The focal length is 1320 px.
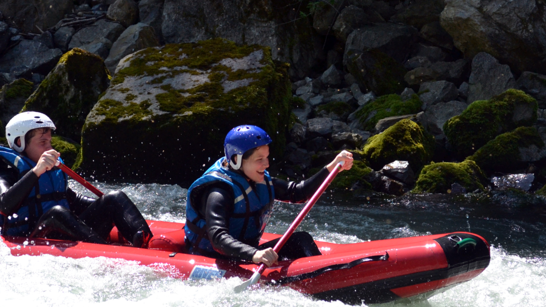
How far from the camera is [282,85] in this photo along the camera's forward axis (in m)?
17.5

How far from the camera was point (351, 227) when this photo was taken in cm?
1288

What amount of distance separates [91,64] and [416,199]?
6.67 metres

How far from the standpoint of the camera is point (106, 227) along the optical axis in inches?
361

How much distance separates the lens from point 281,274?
7674 mm

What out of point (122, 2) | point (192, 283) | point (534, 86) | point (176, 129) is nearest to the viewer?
point (192, 283)

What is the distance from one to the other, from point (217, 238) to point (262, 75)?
9.53 metres

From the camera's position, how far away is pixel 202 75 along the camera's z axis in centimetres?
1741

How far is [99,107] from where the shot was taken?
1652 centimetres

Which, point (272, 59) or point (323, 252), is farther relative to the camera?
point (272, 59)

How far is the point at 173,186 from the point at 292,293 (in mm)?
8172

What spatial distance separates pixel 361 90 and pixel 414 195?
6.26 m

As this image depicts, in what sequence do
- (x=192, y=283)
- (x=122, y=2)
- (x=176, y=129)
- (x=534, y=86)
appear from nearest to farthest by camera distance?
(x=192, y=283)
(x=176, y=129)
(x=534, y=86)
(x=122, y=2)

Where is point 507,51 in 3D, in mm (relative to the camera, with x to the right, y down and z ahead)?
(3507, -1520, 19714)

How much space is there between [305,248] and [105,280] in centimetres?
127

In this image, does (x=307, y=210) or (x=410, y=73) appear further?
(x=410, y=73)

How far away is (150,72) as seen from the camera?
17.8m

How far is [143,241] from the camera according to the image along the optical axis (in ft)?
29.0

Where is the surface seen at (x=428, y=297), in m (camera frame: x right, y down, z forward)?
(0.96, 0.89, 8.17)

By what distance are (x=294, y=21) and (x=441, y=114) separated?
568 cm

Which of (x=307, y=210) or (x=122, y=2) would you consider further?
(x=122, y=2)

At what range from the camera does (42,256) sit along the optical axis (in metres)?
8.34

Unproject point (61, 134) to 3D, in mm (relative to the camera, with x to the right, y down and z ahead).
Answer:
(-3004, -272, 18928)
